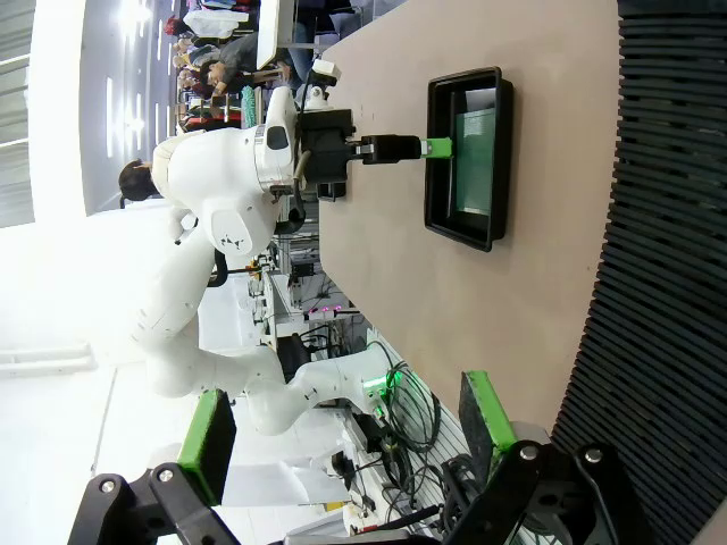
<question>Using depth, how far is point (64, 411) from point (370, 210)? [centimetres]</question>
<answer>approx. 392.8 centimetres</answer>
<question>Tell me how far into the scene point (319, 342) sits, measured from the camera. [centimetres]</question>
<answer>approx. 358.0 centimetres</answer>
<question>Checking: how far is point (64, 411) from my camera right now? [centimetres]</question>
<answer>approx. 307.0 centimetres</answer>
<question>From the camera, how far is point (387, 178)? [centimetres]</question>
<answer>approx. 68.5 centimetres</answer>
